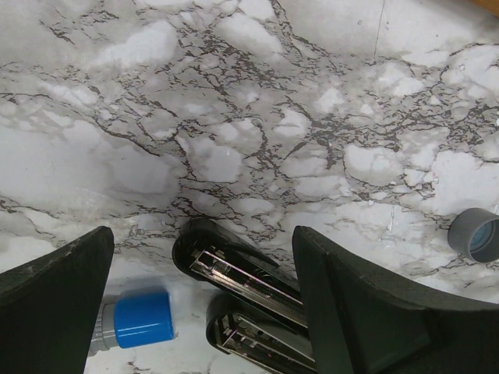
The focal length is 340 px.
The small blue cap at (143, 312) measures 3.2cm across.
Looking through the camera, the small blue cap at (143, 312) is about 18.8cm away.
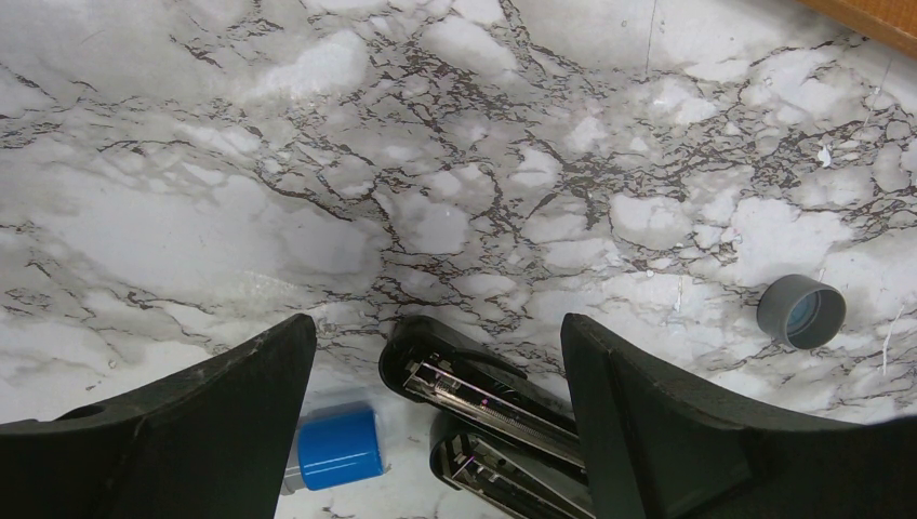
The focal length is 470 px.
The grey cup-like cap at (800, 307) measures 3.7cm across.
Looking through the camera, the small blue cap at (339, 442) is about 18.8cm away.
